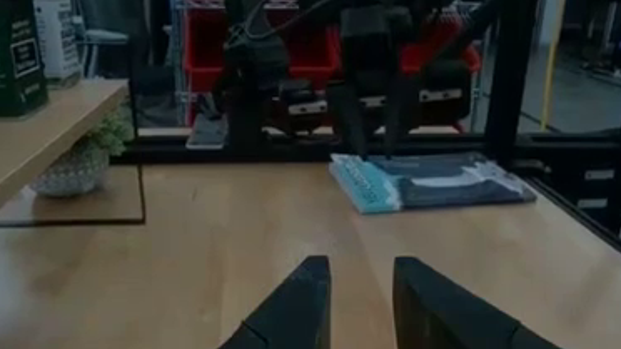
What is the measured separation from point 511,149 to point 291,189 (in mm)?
339

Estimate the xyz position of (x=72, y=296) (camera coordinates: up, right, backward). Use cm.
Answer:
(-9.6, -18.7, -42.4)

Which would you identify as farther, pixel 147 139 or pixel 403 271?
pixel 147 139

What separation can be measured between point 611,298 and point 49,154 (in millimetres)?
435

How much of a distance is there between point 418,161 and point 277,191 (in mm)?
210

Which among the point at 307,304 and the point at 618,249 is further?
the point at 618,249

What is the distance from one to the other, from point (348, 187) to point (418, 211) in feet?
0.293

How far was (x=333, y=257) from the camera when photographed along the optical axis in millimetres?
492

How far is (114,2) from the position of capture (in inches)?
139.65

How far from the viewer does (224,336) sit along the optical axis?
382 millimetres

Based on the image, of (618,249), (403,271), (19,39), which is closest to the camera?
(403,271)

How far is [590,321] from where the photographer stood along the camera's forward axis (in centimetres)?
40.8

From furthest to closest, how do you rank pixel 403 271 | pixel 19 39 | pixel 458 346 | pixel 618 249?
pixel 618 249
pixel 19 39
pixel 403 271
pixel 458 346

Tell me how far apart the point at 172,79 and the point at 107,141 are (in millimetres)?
2963

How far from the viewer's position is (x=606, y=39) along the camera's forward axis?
4293mm

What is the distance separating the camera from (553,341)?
384 millimetres

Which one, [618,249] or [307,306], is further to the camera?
[618,249]

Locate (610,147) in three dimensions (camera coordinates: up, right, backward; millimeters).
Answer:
(39, 438, -782)

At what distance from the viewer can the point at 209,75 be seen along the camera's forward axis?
207.6 centimetres

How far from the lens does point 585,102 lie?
12.363ft

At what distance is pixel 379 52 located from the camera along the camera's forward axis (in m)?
0.515

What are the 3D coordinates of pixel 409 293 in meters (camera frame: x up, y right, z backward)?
(-0.020, 0.017, -0.089)

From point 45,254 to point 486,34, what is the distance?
23.49 inches
